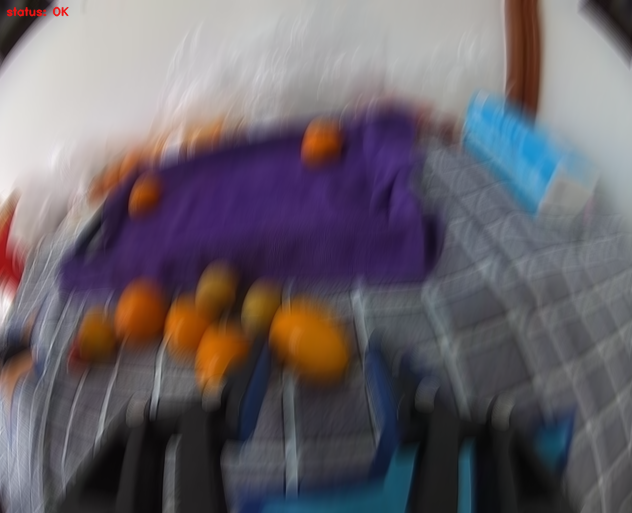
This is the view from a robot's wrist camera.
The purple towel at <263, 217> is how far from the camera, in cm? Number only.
21.3
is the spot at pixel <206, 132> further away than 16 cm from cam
yes
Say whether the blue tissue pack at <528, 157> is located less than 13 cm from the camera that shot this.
no
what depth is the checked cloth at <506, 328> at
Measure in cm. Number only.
10.8
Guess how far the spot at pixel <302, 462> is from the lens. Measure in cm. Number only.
9.0
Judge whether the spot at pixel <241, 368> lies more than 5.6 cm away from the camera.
yes
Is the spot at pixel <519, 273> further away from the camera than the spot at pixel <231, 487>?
yes
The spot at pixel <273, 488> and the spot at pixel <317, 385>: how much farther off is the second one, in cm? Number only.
3.8
